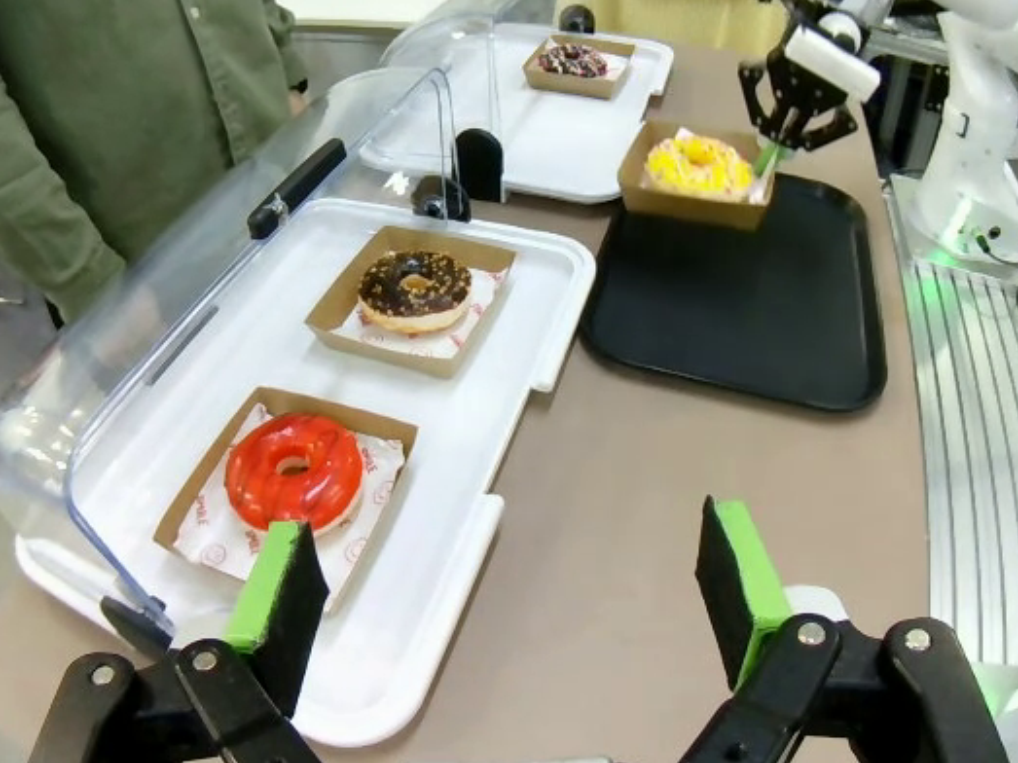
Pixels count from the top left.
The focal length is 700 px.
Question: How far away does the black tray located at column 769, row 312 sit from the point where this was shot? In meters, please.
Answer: 0.580

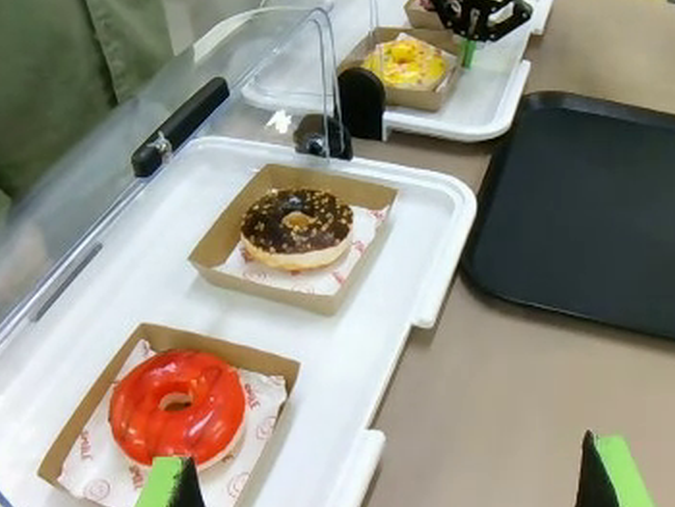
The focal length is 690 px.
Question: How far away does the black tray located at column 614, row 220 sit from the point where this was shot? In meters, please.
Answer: 0.609

